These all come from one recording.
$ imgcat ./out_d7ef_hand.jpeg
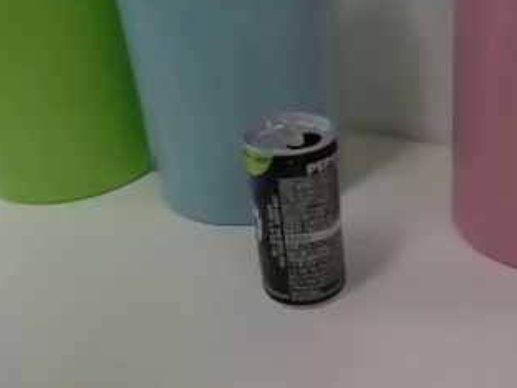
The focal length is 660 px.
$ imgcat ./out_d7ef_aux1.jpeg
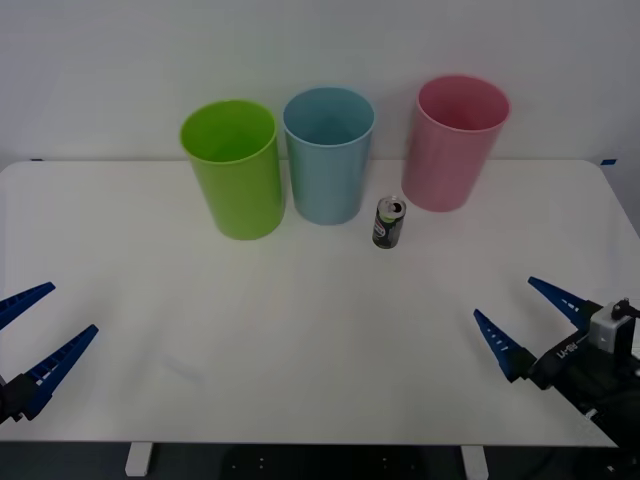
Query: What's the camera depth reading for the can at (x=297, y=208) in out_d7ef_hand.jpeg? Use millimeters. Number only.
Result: 353
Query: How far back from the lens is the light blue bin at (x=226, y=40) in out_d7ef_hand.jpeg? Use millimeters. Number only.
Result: 408
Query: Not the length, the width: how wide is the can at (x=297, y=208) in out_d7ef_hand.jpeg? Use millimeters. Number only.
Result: 48
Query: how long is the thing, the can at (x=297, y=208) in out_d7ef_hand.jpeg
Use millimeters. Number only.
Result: 112
